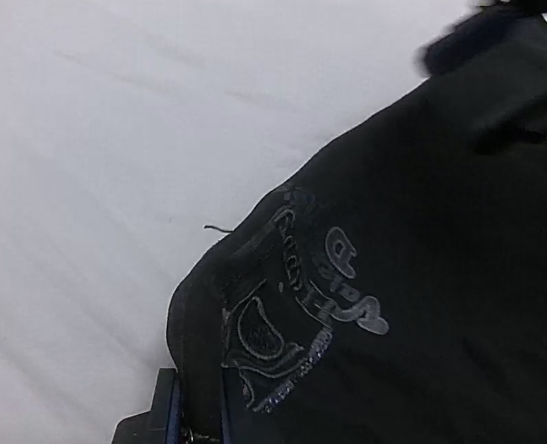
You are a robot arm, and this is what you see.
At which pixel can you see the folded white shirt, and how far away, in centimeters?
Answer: Folded white shirt not visible
